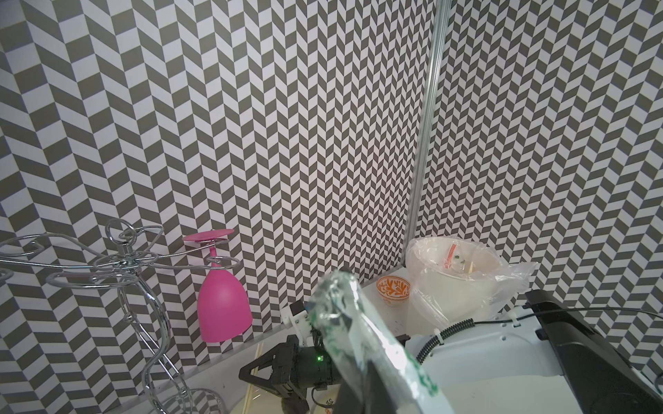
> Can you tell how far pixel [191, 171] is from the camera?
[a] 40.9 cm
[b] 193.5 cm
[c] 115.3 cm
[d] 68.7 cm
a
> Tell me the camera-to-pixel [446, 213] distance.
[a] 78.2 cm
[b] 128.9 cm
a
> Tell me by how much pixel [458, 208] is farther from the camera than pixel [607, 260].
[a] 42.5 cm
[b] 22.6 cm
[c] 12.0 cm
b
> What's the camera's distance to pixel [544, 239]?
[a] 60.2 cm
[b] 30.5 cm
a
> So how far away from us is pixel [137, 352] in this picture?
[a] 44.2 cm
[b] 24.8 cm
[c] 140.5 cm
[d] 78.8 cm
a
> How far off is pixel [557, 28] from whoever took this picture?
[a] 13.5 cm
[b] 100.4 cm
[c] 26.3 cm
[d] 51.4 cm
d
